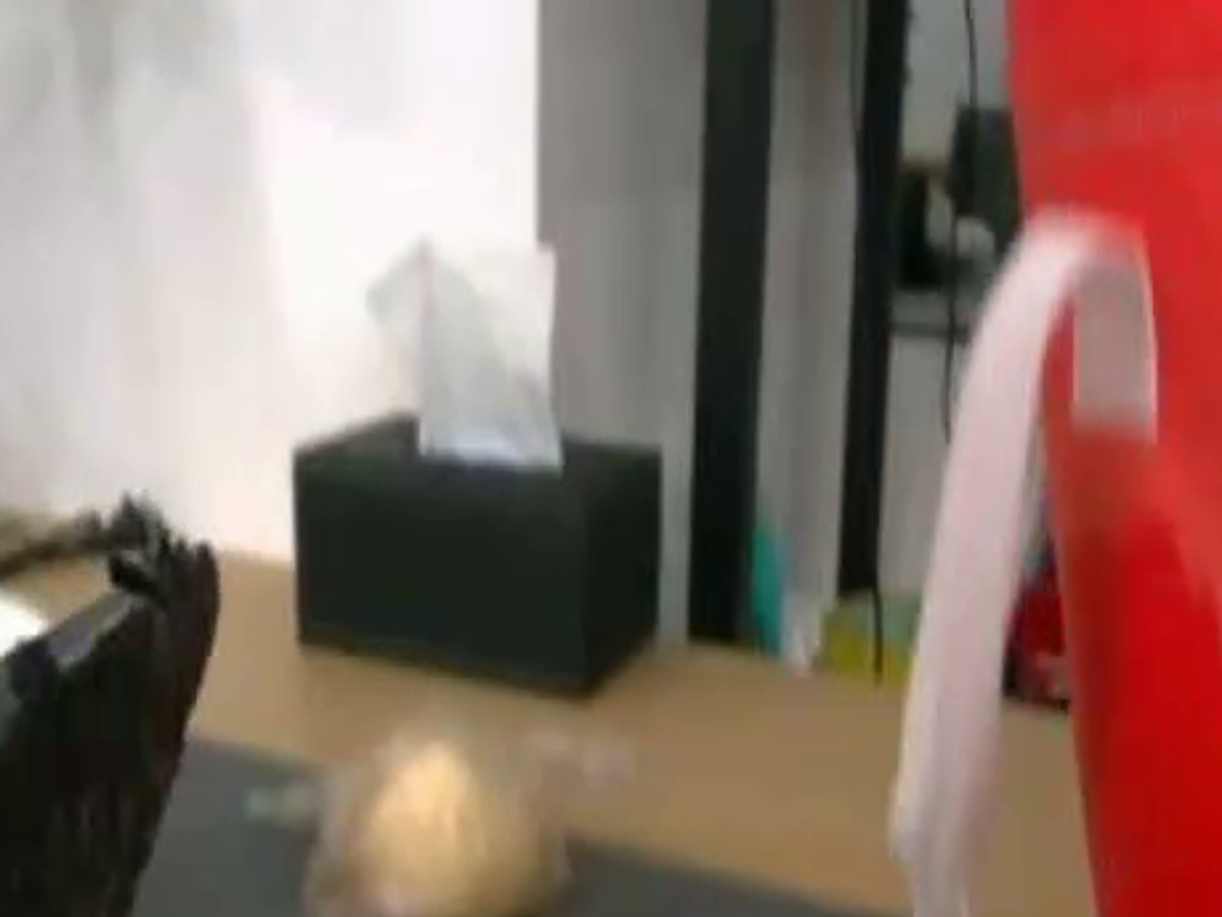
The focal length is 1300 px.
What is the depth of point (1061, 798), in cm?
67.3
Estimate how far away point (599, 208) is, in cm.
94.7
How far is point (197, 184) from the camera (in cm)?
95.4
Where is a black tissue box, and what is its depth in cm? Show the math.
Pixel: (514, 575)
Edges: (296, 528), (656, 578)
Apparent size = sqrt((656 - 296)**2 + (578 - 528)**2) = 363 px
Actual size ~ 22.8 cm
Depth = focal length * actual size / apparent size = 1300 * 22.8 / 363 = 81.7 cm
